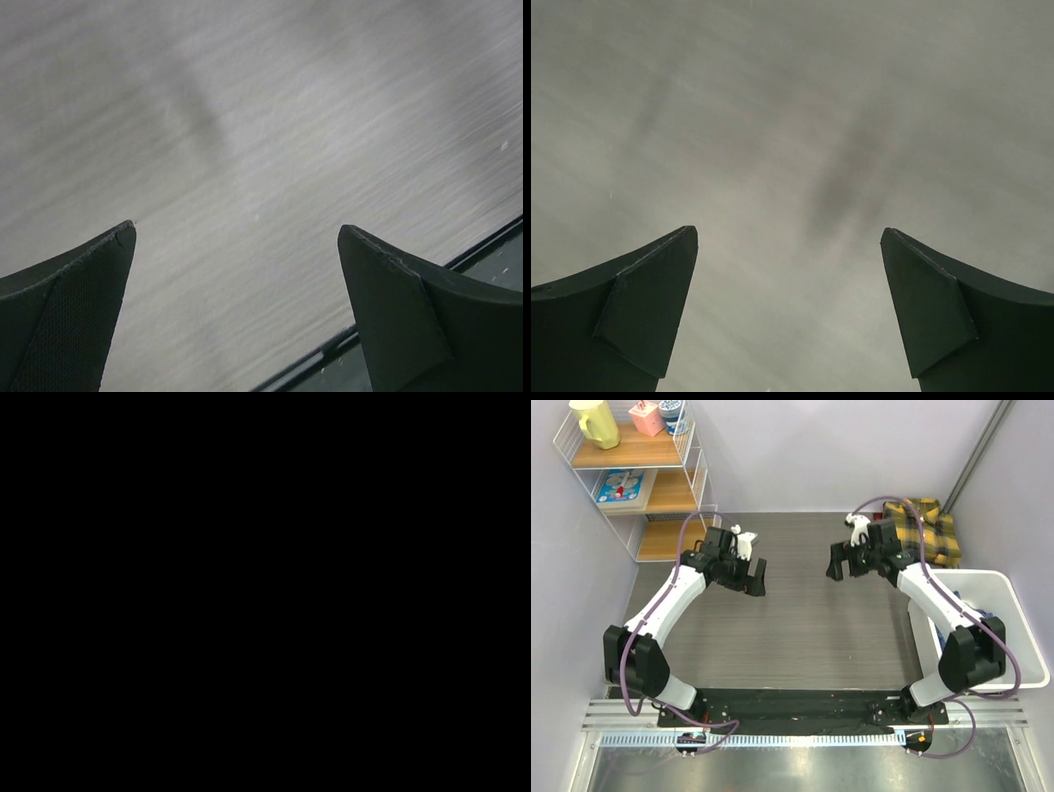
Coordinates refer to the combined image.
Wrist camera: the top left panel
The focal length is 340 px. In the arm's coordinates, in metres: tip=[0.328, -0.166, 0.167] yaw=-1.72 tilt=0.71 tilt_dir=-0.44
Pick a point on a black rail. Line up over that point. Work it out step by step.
Black rail: pixel (488, 245)
Going straight down, the gripper lands at: (200, 173)
Error right in the image ≈ 0.341 m
Error up in the image ≈ -0.102 m
Image right, in the arm's axes = (cos(yaw), sin(yaw)) = (cos(-1.72), sin(-1.72)) = (-0.149, -0.989)
Image up, in the arm's axes = (-sin(yaw), cos(yaw)) = (0.989, -0.149)
Move = error right · image right + error up · image up = 0.341 · (-0.149, -0.989) + (-0.102) · (0.989, -0.149) = (-0.152, -0.322) m
Target = tip + move = (0.328, -0.166) + (-0.152, -0.322) = (0.176, -0.488) m
Length of the move = √((-0.152)² + (-0.322)²) = 0.356 m
Lined up before the move (within 0.02 m)? 0.356 ≥ 0.02, so no
